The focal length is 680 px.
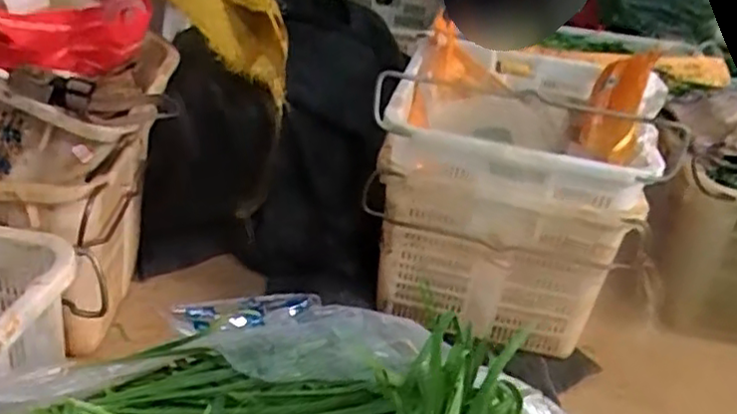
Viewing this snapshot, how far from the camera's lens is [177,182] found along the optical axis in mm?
1172

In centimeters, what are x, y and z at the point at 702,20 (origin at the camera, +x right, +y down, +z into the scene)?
(123.9, -69.2, 251.8)

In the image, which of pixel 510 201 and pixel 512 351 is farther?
pixel 512 351

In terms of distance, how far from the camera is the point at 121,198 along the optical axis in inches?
41.69

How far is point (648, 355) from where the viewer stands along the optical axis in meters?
1.234

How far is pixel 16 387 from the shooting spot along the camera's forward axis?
0.643 metres

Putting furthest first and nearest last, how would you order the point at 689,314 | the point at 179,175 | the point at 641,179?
the point at 689,314, the point at 179,175, the point at 641,179

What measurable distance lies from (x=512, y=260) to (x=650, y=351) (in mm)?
335

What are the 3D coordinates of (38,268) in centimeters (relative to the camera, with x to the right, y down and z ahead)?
(-39.9, 7.4, 82.2)

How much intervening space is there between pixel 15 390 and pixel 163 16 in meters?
0.879

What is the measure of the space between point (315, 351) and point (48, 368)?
26.4 centimetres

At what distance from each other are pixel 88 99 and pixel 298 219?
1.516 ft

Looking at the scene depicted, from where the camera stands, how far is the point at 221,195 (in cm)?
122.1

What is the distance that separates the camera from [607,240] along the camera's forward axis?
111.9cm

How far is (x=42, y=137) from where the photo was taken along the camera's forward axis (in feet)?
2.930

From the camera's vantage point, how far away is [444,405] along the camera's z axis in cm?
42.4

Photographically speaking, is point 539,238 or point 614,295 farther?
point 614,295

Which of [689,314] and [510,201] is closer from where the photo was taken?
[510,201]

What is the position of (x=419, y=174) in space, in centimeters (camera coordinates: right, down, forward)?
(8.5, -5.4, 112.9)

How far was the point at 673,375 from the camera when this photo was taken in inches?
47.25

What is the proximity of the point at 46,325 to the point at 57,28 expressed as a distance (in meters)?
0.431

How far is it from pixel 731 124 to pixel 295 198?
883 millimetres

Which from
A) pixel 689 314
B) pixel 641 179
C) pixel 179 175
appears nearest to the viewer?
pixel 641 179
